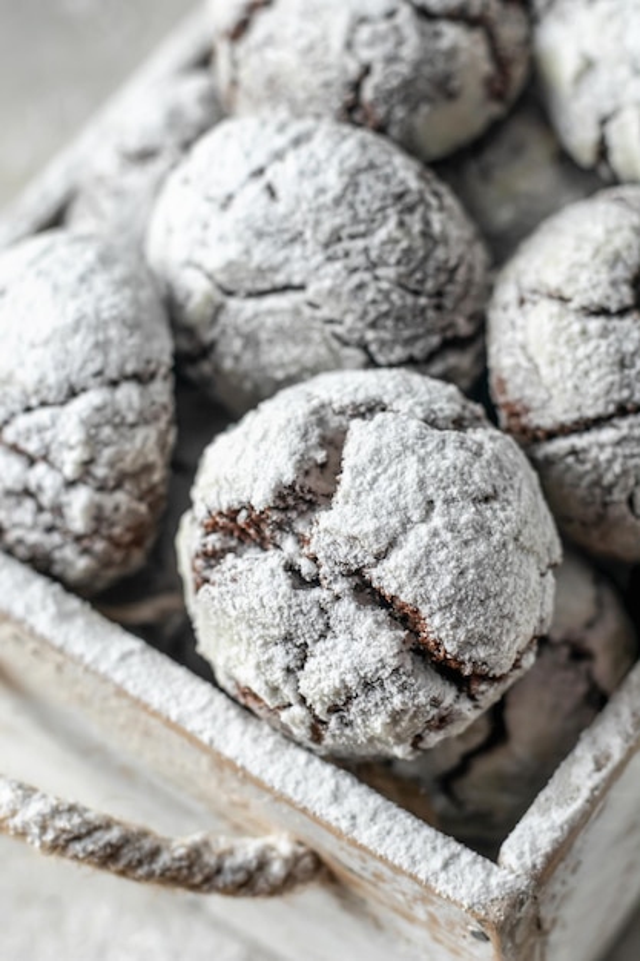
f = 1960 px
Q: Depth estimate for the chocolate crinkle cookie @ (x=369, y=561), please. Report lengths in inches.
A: Maybe 9.5 in.
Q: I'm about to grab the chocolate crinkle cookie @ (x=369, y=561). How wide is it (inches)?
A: About 1.9 in.
